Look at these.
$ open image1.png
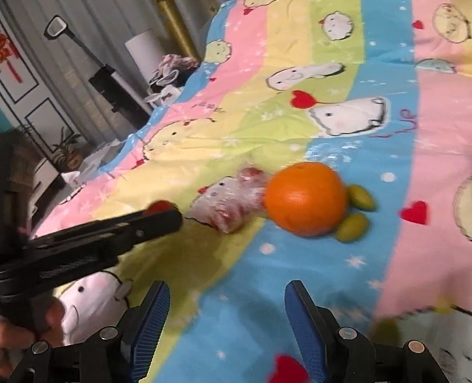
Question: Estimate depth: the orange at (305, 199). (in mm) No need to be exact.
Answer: 172 mm

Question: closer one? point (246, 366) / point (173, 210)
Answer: point (246, 366)

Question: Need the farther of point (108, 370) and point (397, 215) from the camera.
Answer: point (397, 215)

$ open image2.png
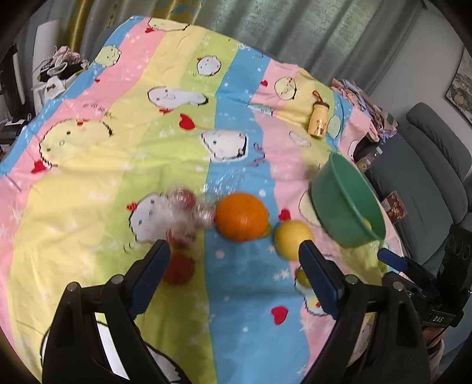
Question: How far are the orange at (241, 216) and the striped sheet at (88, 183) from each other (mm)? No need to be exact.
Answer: 201 mm

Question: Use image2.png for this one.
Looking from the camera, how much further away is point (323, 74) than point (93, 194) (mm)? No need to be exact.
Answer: 782 mm

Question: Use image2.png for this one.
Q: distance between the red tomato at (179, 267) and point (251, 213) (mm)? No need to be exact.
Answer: 98 mm

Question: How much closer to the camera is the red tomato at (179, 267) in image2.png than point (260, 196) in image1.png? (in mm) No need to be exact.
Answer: 58 mm

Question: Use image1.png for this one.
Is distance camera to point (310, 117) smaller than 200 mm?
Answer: no

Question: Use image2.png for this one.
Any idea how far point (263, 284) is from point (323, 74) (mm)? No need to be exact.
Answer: 1334 mm

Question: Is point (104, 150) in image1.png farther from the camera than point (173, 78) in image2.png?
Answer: yes

